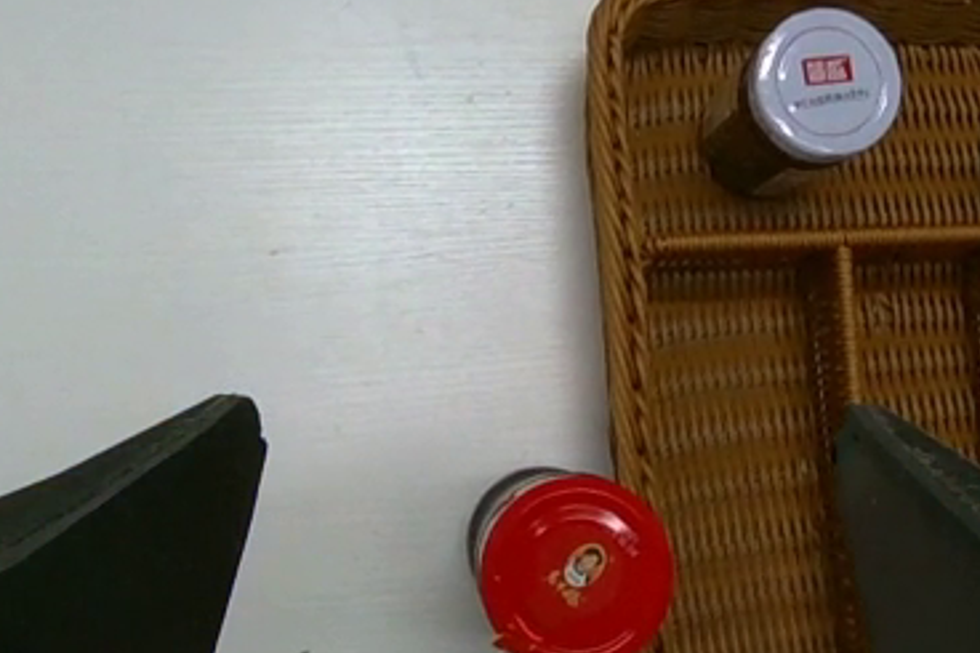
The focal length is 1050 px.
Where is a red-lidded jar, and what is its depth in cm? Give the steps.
Pixel: (573, 563)
Edges: (475, 573), (672, 573)
Span in the image = 672 - 475 = 197 px
Actual span ≈ 6.6 cm
Distance from the camera = focal length * actual span / span in the image = 1050 * 6.6 / 197 = 35.2 cm
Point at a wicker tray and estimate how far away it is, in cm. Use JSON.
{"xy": [893, 286], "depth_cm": 51.6}
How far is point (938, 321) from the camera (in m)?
0.52
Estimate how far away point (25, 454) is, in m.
0.45
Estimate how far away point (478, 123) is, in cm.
50.1
